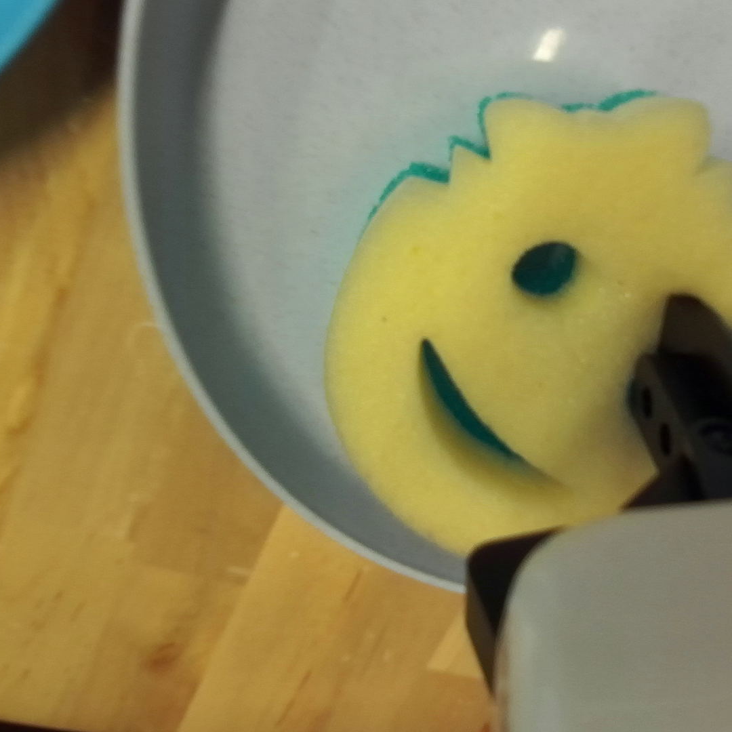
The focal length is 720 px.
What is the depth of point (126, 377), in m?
0.186
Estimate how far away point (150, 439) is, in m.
0.195
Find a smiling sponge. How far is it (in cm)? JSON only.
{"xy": [557, 295], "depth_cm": 14.6}
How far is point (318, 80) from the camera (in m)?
0.158
